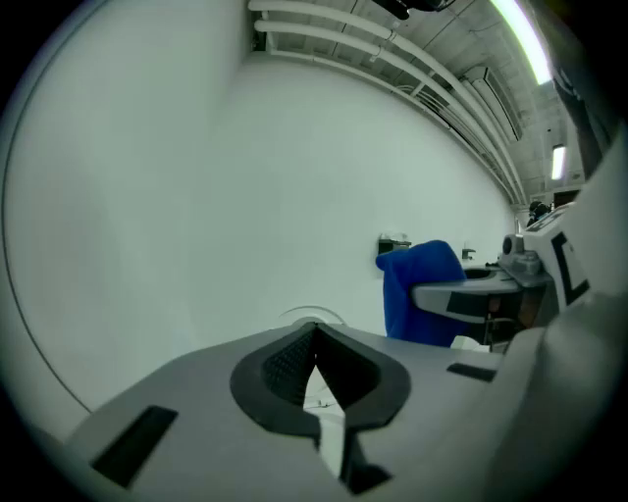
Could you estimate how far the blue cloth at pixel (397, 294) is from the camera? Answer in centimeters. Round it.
13 centimeters

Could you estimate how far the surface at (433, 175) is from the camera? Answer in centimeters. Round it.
95 centimeters

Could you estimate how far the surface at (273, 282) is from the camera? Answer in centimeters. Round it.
71 centimeters

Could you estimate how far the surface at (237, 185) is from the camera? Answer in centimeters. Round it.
65 centimeters

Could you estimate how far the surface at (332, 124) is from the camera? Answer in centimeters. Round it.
75 centimeters

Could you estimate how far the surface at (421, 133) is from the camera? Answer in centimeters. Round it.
92 centimeters

